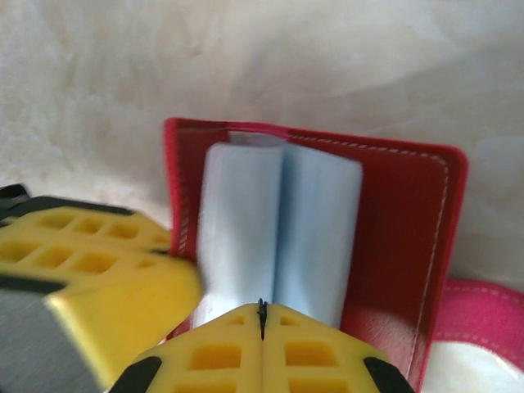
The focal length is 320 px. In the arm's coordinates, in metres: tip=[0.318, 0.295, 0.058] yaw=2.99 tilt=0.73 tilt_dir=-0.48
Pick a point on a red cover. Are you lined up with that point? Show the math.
Red cover: pixel (413, 182)
Where the gripper would land if lowered straight down: (285, 306)
Error right in the image ≈ 0.026 m
Error up in the image ≈ 0.038 m
Image right, in the arm's axes = (cos(yaw), sin(yaw)) = (cos(2.99), sin(2.99)) = (-0.989, 0.151)
Image up, in the arm's axes = (-sin(yaw), cos(yaw)) = (-0.151, -0.989)
Move = error right × image right + error up × image up = 0.026 × (-0.989, 0.151) + 0.038 × (-0.151, -0.989) = (-0.031, -0.034) m
New position = tip + move = (0.318, 0.295) + (-0.031, -0.034) = (0.287, 0.261) m
Length of the move = √((-0.031)² + (-0.034)²) = 0.046 m
Lined up (within 0.02 m)? 0.046 ≥ 0.02, so no
